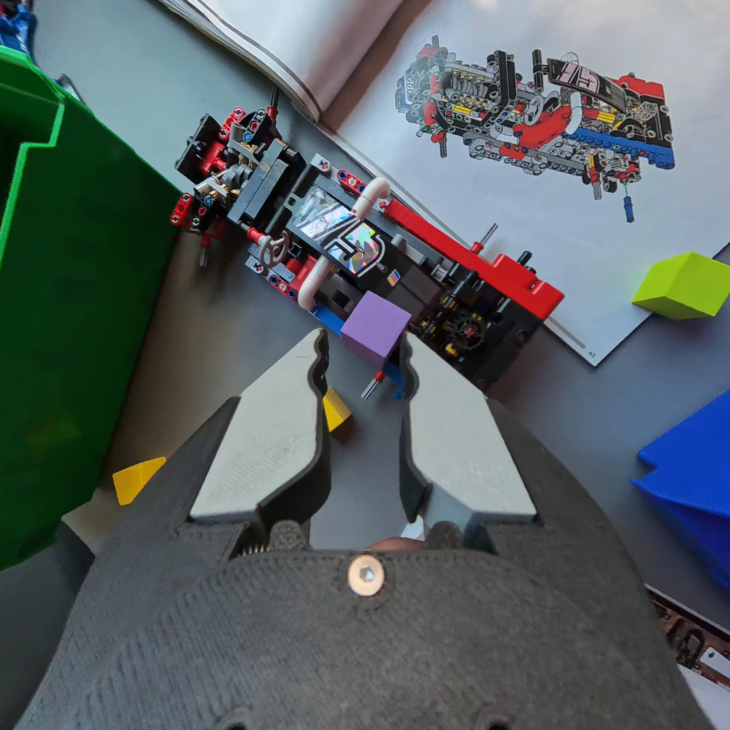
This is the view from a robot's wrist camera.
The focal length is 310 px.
The vector from the yellow cube at pixel x=335, y=408 to the green bin at pixel x=79, y=276 has a length of 170 mm.
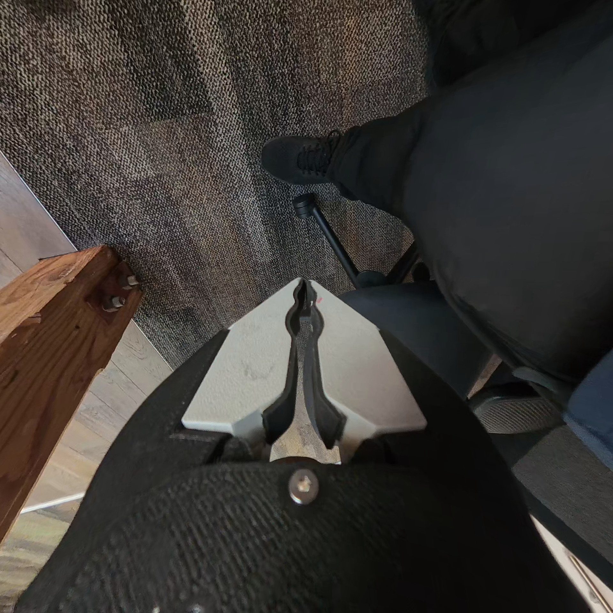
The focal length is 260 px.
The vector from the carpet at pixel x=166, y=132 to the spot at x=275, y=50 has a length of 300 mm.
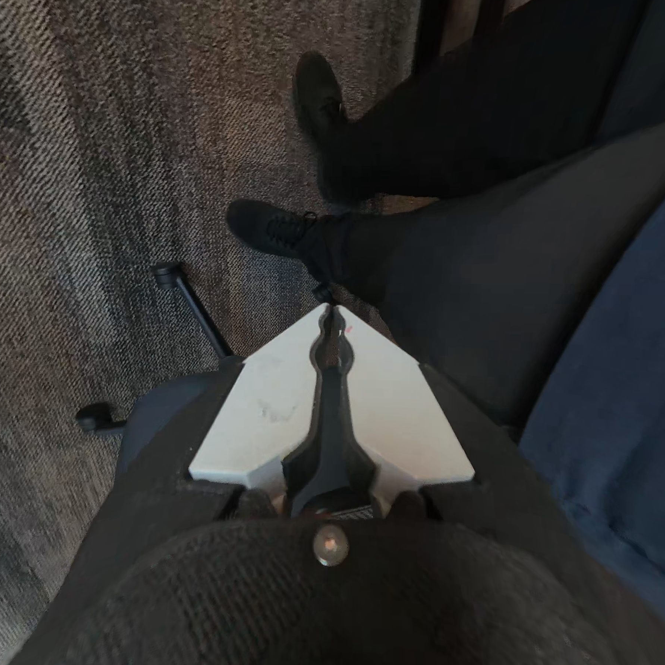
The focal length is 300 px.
The vector from the black laced shoe at pixel x=271, y=226 to the spot at x=629, y=415 has a length of 662 mm.
